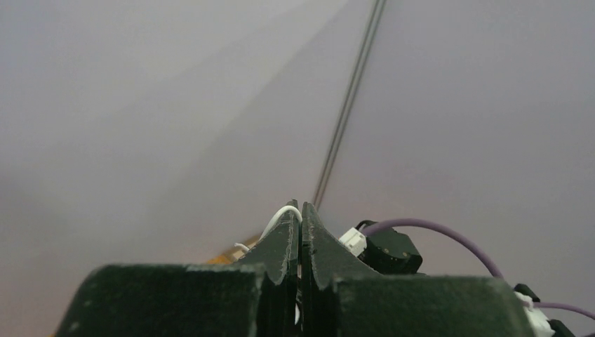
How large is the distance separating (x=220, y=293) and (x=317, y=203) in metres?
1.21

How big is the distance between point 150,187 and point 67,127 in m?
0.20

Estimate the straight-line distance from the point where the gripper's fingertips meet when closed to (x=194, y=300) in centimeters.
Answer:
11.8

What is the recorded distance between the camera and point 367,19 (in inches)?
36.52

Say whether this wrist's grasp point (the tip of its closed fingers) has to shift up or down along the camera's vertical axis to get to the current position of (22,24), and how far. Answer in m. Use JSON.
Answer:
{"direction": "up", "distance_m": 0.210}

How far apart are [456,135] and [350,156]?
0.36 metres

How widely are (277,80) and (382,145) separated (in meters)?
0.43

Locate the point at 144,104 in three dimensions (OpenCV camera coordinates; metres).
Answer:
(-0.293, -0.123, 0.557)

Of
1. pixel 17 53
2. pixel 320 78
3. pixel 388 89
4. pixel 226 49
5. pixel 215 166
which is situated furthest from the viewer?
pixel 388 89

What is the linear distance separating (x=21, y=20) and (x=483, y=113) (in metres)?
0.95

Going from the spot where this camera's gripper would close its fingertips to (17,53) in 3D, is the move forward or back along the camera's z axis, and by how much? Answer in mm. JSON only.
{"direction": "forward", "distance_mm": 254}

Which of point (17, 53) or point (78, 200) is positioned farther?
point (78, 200)

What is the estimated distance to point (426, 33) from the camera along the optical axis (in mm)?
852

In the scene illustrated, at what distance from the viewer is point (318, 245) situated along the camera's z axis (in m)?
0.09

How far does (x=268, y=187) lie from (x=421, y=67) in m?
0.58

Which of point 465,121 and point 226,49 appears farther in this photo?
point 465,121

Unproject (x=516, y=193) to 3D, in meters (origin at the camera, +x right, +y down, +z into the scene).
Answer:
(0.566, 0.058, 0.797)

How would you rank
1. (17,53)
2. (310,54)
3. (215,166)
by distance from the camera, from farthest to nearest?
1. (310,54)
2. (215,166)
3. (17,53)

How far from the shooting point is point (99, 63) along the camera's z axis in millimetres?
475

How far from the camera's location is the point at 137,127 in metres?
0.57

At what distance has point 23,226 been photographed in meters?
0.50

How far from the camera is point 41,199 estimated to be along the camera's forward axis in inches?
19.89

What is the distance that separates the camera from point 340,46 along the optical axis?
89.7cm

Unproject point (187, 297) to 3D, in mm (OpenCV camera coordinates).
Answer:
(-12, 13, 32)

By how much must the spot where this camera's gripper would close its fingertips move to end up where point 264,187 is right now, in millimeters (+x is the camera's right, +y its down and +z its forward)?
(-120, 34, 802)

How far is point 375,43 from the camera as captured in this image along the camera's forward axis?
0.95 metres

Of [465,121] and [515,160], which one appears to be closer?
[515,160]
